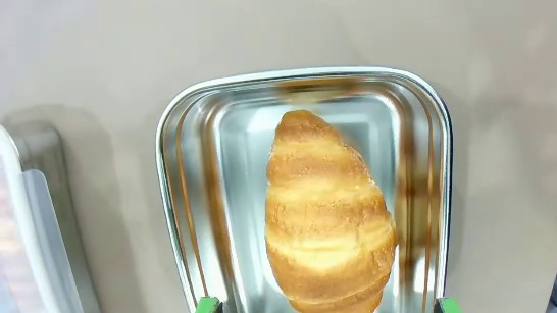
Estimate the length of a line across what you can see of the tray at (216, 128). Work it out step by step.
Actual size: about 12.7 cm
Opposite edges: (173, 243), (448, 231)
Apparent size = sqrt((448 - 173)^2 + (243 - 231)^2) = 275 px
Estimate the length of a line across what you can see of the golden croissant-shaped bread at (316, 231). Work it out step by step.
Actual size: about 6.5 cm
Opposite edges: (265, 231), (395, 231)
Apparent size = 395 - 265 = 130 px
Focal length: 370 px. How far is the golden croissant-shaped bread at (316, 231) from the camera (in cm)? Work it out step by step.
Depth = focal length * actual size / apparent size = 370 * 6.5 / 130 = 18.5 cm
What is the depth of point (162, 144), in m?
0.147
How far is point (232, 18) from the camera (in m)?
0.180
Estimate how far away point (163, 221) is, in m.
0.218
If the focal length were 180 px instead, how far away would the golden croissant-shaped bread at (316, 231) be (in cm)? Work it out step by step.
Depth = focal length * actual size / apparent size = 180 * 6.5 / 130 = 9.0 cm
